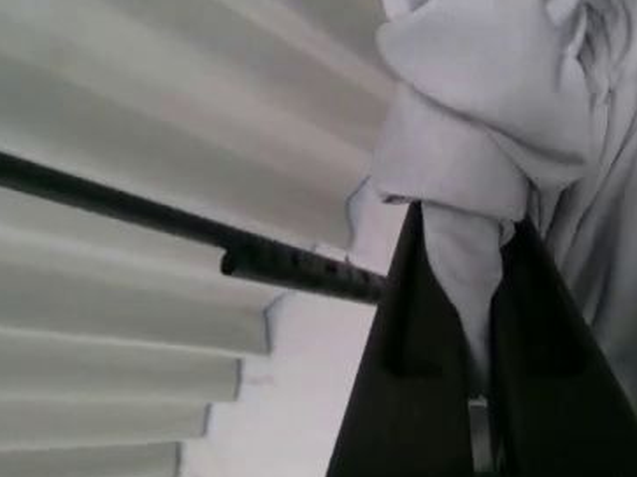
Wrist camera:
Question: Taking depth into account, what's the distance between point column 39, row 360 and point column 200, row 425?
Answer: 0.53 m

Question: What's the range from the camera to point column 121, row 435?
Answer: 1.55 m

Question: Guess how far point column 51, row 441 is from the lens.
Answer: 1.45 m

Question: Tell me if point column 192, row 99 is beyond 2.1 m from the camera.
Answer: No

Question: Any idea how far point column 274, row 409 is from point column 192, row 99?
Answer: 0.81 m

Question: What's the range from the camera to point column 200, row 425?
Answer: 1.68 m

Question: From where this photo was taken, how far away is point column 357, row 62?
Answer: 1.19 m

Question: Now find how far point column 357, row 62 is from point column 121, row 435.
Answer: 1.09 m

